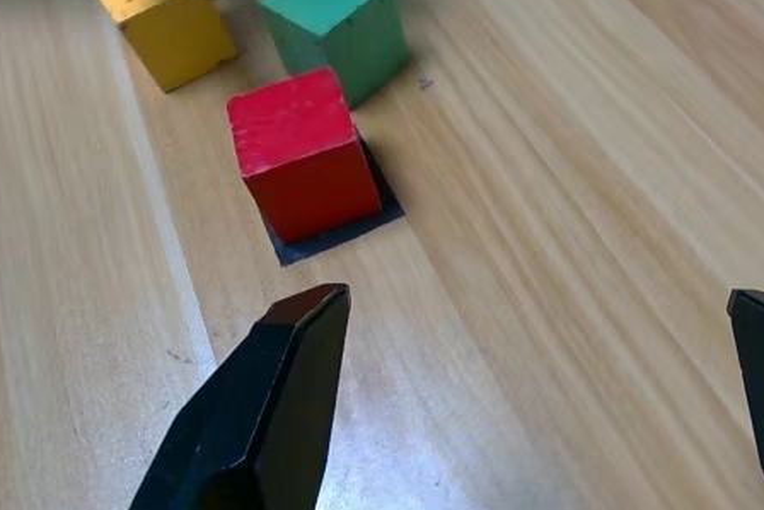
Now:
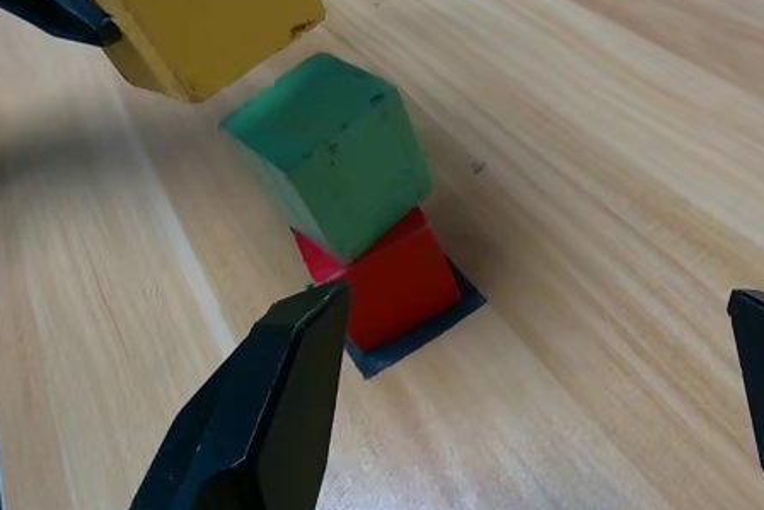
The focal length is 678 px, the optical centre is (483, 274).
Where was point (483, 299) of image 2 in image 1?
[401, 212]
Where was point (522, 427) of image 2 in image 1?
[410, 332]
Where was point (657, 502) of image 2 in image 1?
[507, 414]
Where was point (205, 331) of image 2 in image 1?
[143, 194]
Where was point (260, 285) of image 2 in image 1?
[200, 159]
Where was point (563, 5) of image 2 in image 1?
out of view
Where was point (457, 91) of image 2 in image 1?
out of view
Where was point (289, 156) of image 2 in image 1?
moved
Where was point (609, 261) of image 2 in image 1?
[521, 198]
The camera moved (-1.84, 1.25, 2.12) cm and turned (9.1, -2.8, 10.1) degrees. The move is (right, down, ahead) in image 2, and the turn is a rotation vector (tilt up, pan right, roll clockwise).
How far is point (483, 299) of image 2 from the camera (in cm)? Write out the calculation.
Same point in image 1: (401, 212)
Lens distortion: small
Corrected for the turn = (401, 212) rotated by (-9.1, 2.8, -10.1) degrees = (434, 332)
Disparity in x = 434 − 483 = -49 px
Pixels from centre = 434 − 483 = -49 px
Depth = (focal length × move right − pixels from centre × move ahead) / disparity = (678 × (-1.84) − (-49) × 2.12) / (-49) = (-1247.52 − (-103.88)) / (-49) = -1143.64 / (-49) = 23.3 cm
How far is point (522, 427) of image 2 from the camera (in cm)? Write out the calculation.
Same point in image 1: (410, 332)
Lens distortion: small
Corrected for the turn = (410, 332) rotated by (-9.1, 2.8, -10.1) degrees = (463, 451)
Disparity in x = 463 − 522 = -59 px
Pixels from centre = 463 − 483 = -20 px
Depth = (focal length × move right − pixels from centre × move ahead) / disparity = (678 × (-1.84) − (-20) × 2.12) / (-59) = (-1247.52 − (-42.4)) / (-59) = -1205.12 / (-59) = 20.4 cm
